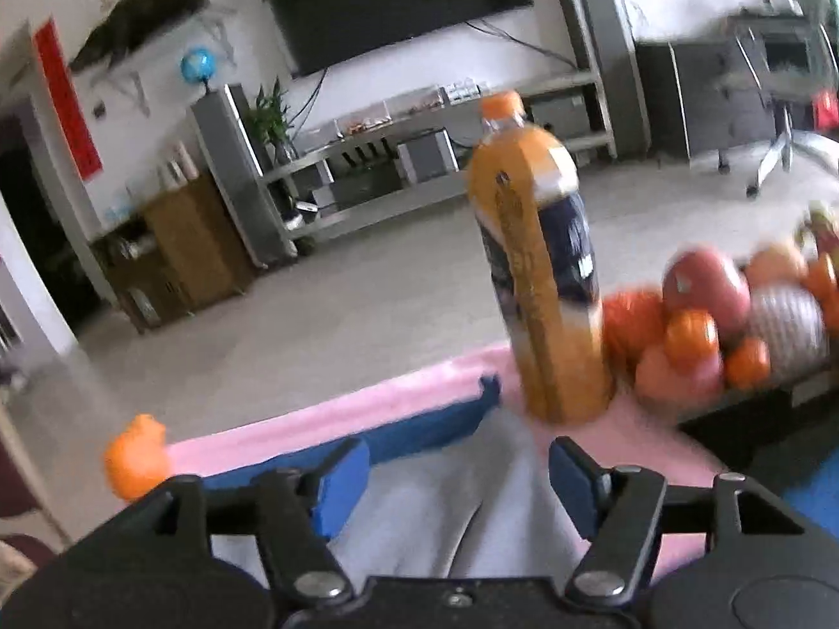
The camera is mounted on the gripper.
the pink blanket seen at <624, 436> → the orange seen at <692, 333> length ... 110 millimeters.
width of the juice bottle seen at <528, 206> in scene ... 81 millimeters.
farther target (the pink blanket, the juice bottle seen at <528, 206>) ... The pink blanket.
